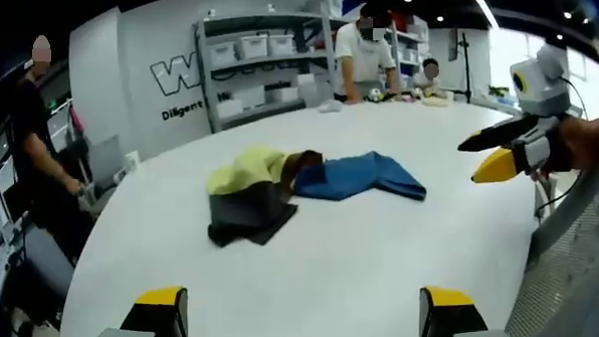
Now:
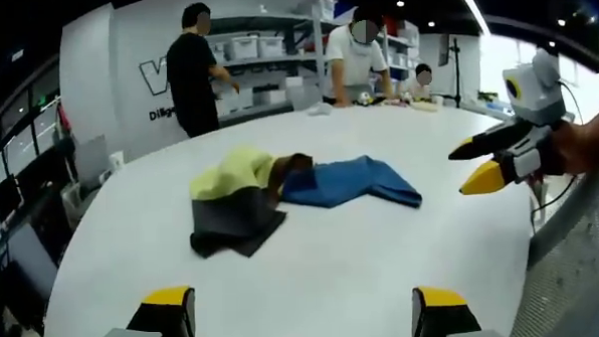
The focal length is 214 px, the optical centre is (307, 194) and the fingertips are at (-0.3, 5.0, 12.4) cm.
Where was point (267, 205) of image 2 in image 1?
[280, 198]
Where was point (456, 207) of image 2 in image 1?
[460, 202]
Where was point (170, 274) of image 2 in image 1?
[186, 265]
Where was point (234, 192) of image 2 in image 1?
[249, 187]
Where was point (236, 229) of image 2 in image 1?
[251, 221]
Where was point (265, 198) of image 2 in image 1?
[278, 192]
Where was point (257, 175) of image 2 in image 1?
[271, 171]
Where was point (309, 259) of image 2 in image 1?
[318, 247]
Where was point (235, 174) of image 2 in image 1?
[249, 170]
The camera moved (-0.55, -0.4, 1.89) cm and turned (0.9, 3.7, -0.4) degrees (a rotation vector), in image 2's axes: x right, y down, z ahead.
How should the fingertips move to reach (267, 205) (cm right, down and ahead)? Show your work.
In image 1: (280, 198)
Lens distortion: small
With the camera's turn undone = (280, 198) rotated by (-0.9, -3.7, 0.4) degrees = (266, 201)
Shift in y = 201 - 205 = -4 px, too small to triangulate
Estimated depth: about 29.5 cm
Right of the camera = (x - centre x) * depth / focal length = (267 - 307) * 29.5 / 214 = -5.5 cm
Down from the camera = (y - centre y) * depth / focal length = (205 - 194) * 29.5 / 214 = 1.5 cm
From the fingertips = (right, down, depth) - fingertips = (-5.5, 1.5, 29.5) - (-0.3, 5.0, 12.4) = (-5.2, -3.5, 17.1) cm
Between the fingers? no
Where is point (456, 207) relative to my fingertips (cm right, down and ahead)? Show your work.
In image 1: (460, 202)
Lens distortion: too large to triangulate
Estimated depth: about 26.5 cm
Right of the camera: about 22.5 cm
Down from the camera: about 2.0 cm
From the fingertips = (right, down, depth) - fingertips = (22.5, 2.0, 26.5) - (-0.3, 5.0, 12.4) = (22.8, -3.0, 14.1) cm
Between the fingers? no
